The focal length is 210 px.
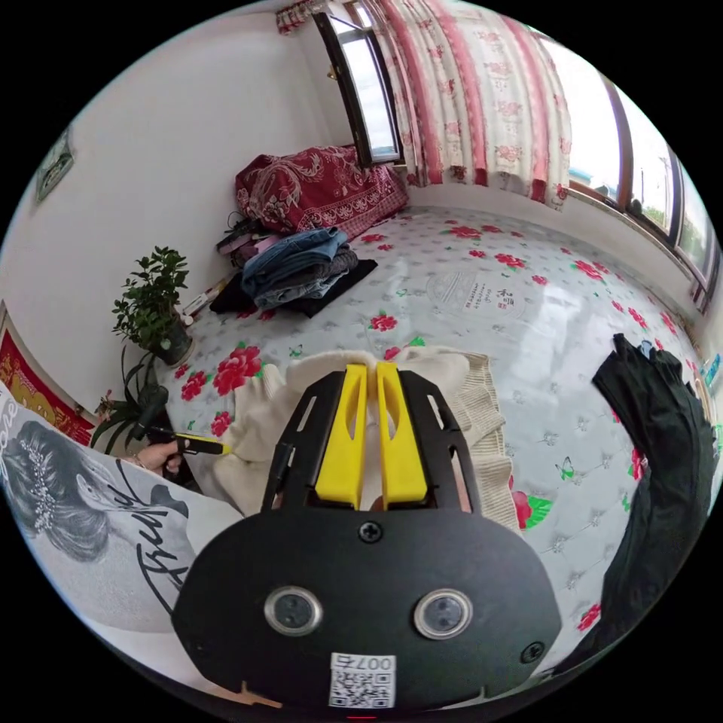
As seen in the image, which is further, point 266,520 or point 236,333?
point 236,333

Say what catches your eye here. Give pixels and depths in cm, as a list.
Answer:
- flower-printed bed cover (526, 318): 53.1 cm

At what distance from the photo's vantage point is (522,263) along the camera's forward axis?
2.373 ft

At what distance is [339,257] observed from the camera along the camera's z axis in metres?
0.635

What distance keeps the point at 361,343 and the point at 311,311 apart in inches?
7.88

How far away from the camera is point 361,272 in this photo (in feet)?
2.585

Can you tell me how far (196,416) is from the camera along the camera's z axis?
534mm

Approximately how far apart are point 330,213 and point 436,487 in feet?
4.225

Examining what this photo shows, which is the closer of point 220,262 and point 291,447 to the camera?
point 291,447

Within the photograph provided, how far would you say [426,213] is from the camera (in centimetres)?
124.3

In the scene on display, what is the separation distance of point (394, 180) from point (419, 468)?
177.8cm

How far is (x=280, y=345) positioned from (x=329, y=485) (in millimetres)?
642

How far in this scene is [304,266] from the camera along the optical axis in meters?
0.549

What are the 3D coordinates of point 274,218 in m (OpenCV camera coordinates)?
(-0.406, -0.717, 0.822)

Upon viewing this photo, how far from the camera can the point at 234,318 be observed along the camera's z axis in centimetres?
82.4

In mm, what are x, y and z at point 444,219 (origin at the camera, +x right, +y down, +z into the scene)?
(565, -976, 1125)

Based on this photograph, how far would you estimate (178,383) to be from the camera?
0.648 m

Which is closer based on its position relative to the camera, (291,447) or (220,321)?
(291,447)
